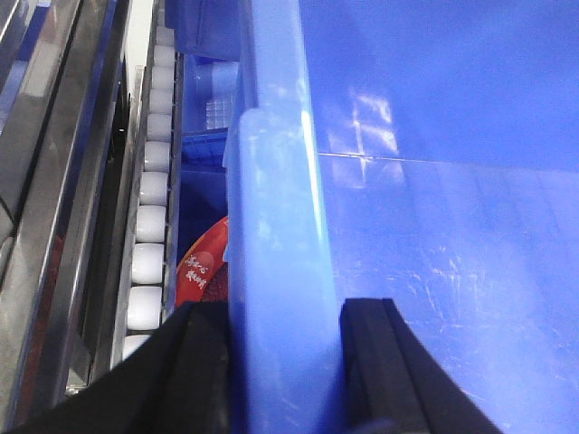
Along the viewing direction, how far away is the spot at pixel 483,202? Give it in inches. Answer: 13.4in
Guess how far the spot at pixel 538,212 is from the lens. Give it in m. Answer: 0.346m
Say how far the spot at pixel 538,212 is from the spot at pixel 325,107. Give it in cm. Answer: 19.2cm
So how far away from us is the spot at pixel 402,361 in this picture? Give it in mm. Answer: 79mm
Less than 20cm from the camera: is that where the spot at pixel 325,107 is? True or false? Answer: False
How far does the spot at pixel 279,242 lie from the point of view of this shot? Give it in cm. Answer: 9.0cm
